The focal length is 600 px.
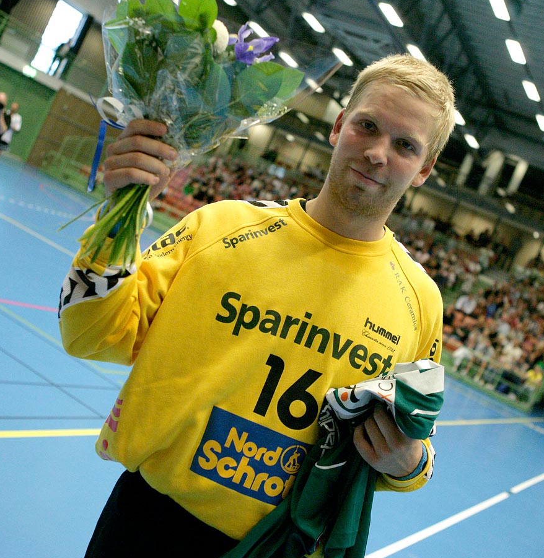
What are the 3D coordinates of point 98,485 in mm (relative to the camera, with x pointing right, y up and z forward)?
(-1061, -1264, 3705)

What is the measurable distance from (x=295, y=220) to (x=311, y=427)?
0.55 m

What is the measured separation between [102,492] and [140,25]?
3.06 metres

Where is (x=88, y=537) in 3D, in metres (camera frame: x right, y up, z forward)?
(-0.95, -1.35, 3.16)

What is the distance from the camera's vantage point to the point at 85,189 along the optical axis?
2145 centimetres

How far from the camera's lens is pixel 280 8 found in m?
20.9

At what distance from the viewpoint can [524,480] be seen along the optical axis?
316 inches

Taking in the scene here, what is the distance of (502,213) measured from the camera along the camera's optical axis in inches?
964

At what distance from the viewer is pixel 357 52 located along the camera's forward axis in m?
20.2

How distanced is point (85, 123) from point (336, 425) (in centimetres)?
2550

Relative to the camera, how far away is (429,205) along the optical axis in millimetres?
28307

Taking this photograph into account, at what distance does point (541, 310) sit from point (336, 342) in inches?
877

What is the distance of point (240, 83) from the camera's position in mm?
1369

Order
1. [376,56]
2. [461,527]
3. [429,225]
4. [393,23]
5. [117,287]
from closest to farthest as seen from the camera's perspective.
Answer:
[117,287]
[461,527]
[393,23]
[376,56]
[429,225]

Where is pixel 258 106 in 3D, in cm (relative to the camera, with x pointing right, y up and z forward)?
(-3, 41, 142)

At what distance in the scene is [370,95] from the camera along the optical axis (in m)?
1.61

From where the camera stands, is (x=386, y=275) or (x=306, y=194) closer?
(x=386, y=275)

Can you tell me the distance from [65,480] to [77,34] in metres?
23.4

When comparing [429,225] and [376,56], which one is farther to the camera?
[429,225]

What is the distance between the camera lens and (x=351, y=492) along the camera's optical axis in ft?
4.96

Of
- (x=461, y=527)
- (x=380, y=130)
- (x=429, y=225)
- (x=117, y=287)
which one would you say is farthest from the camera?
(x=429, y=225)

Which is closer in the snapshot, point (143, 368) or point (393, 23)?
point (143, 368)

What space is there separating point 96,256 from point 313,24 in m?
19.1
